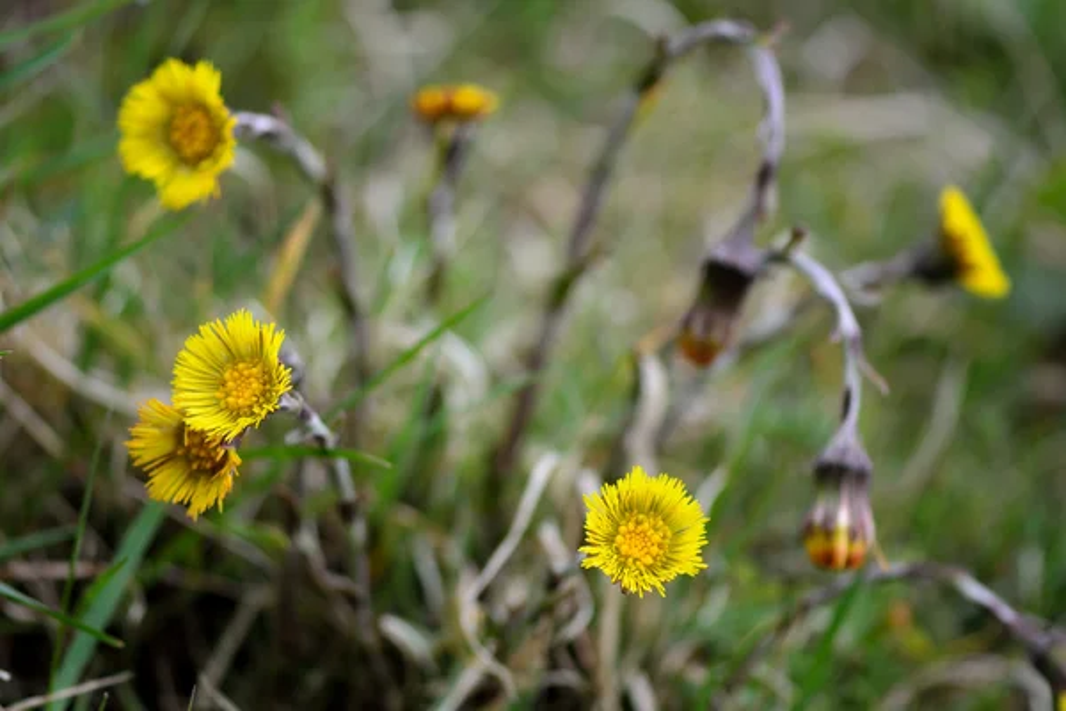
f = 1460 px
The straight-line distance between the scaly flower stem at (x=597, y=198) and the spot at (x=1045, y=463) is 16.0 centimetres.
From the camera's viewpoint, the farther of the scaly flower stem at (x=597, y=198) and the spot at (x=672, y=530) is the scaly flower stem at (x=597, y=198).
Measured point to point, the spot at (x=672, y=530) and the spot at (x=990, y=505) are 17.4 centimetres apart.
Relative to the spot at (x=167, y=173), the spot at (x=1045, y=463) is further back by 14.6 centimetres.
The scene depth at the spot at (x=990, y=505) is 35.2 centimetres.
